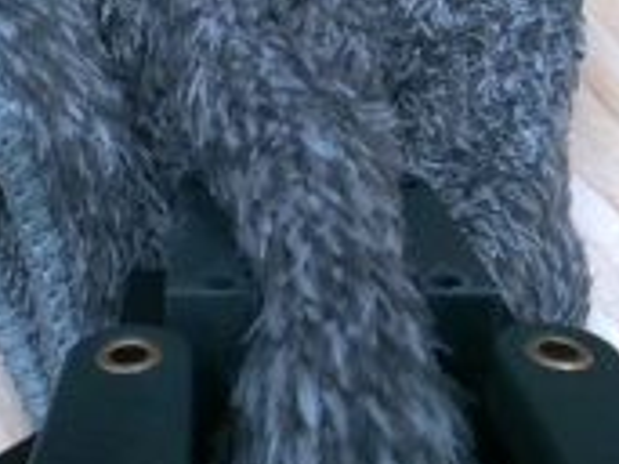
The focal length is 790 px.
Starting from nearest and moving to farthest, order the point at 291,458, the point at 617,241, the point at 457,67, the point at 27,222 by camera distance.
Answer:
the point at 291,458 → the point at 27,222 → the point at 457,67 → the point at 617,241

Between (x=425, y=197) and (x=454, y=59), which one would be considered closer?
(x=425, y=197)

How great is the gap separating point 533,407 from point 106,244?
4.8 cm

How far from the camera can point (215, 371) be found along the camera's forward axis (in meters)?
0.08

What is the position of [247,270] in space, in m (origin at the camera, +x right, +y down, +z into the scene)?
(-0.006, 0.004, 0.079)

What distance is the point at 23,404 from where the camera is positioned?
10.4cm

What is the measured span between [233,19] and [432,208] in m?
0.03

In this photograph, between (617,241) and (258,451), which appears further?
(617,241)

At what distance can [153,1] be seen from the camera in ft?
0.32

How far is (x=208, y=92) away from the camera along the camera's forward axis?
88 millimetres

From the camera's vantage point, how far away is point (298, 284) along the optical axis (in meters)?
0.07

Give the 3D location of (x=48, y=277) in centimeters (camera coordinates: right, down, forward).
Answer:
(-2.9, 0.5, 8.7)

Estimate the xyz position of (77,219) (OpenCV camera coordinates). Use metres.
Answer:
(-0.026, -0.001, 0.087)

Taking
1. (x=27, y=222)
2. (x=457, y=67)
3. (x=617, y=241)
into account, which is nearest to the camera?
(x=27, y=222)

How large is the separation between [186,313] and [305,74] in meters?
0.03

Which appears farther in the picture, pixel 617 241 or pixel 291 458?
pixel 617 241

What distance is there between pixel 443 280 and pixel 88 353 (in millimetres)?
36

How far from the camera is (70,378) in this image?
0.216 feet

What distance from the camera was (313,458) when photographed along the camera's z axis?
0.07 metres

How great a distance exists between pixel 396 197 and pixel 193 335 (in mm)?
26

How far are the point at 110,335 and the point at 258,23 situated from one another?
0.04 meters

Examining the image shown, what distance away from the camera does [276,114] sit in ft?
0.28

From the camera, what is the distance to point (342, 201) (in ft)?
0.26
